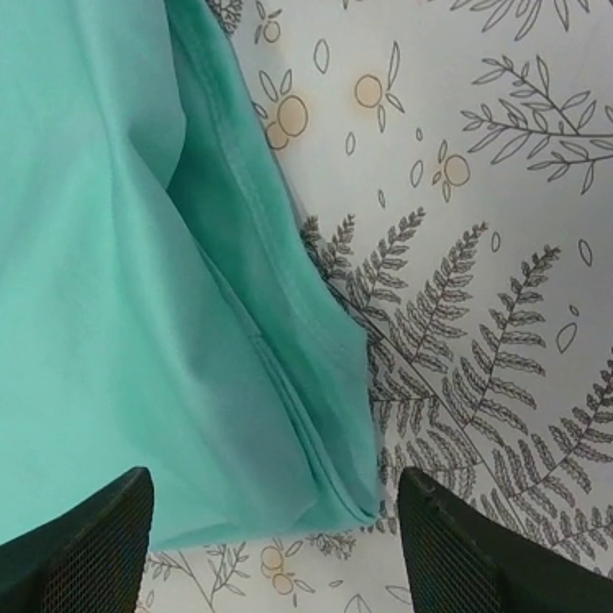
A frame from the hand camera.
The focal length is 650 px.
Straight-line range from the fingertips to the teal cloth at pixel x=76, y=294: 95 millimetres.
